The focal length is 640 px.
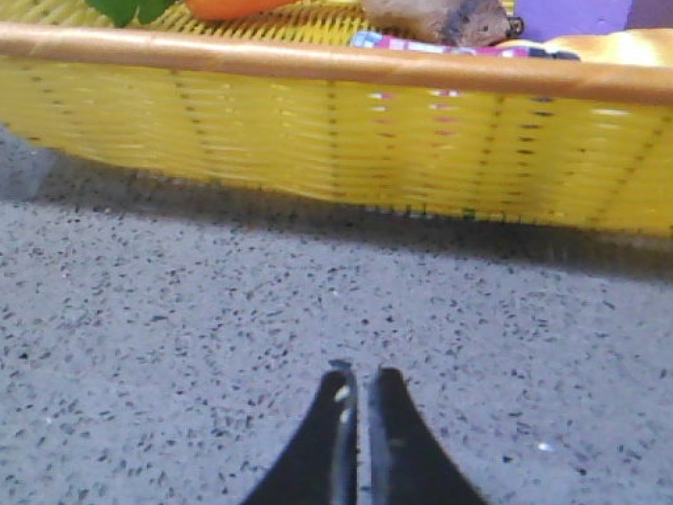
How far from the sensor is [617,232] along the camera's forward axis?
0.229 meters

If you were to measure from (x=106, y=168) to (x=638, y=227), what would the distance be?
0.642 ft

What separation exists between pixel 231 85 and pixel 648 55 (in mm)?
166

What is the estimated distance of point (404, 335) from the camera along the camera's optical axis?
0.190 m

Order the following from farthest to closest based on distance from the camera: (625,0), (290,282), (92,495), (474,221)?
1. (625,0)
2. (474,221)
3. (290,282)
4. (92,495)

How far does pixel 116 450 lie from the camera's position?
0.522ft

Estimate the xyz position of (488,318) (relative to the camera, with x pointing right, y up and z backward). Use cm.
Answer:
(4.7, -2.0, -19.6)

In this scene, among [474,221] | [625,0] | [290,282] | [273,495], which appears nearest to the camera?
[273,495]

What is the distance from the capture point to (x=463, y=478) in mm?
80

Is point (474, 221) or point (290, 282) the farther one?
point (474, 221)

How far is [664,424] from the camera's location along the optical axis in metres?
0.168

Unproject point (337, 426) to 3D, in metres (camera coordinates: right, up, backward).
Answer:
(0.000, -0.025, -0.092)

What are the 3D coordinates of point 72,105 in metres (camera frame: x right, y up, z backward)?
(-0.080, 0.045, -0.199)

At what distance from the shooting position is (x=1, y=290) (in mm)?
201

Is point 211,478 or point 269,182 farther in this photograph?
point 269,182

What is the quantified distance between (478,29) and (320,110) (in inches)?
6.40

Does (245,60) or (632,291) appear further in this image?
(632,291)

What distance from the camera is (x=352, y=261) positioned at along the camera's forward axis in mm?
215

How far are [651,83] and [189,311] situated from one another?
140 mm

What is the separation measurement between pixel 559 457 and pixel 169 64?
142 millimetres

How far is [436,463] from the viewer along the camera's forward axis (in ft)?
0.271

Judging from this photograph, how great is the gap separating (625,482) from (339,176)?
0.390 feet

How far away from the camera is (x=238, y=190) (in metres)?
0.245
